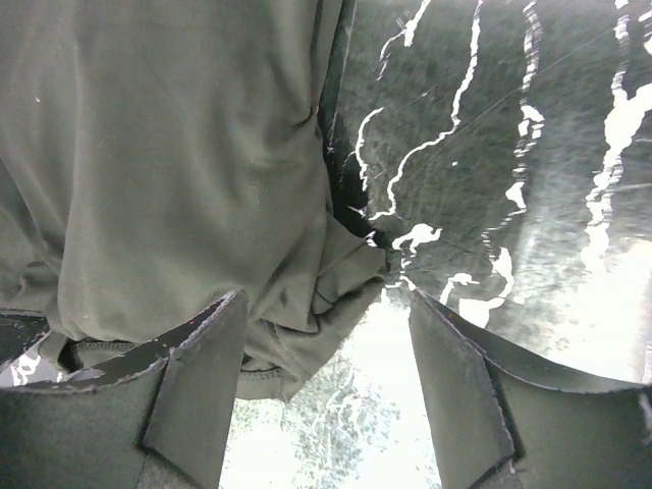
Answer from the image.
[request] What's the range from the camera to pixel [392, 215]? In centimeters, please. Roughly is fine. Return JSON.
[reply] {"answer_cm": 20}
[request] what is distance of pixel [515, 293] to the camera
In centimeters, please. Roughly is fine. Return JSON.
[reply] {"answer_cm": 19}
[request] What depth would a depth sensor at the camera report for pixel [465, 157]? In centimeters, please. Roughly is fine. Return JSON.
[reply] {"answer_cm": 19}
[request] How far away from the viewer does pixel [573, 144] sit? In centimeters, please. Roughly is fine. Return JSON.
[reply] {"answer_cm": 17}
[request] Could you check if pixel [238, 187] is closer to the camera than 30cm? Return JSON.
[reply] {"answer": true}
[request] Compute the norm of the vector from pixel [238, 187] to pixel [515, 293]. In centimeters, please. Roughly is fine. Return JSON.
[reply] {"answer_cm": 14}
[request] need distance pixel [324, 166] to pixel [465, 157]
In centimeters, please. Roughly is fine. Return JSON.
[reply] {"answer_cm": 7}
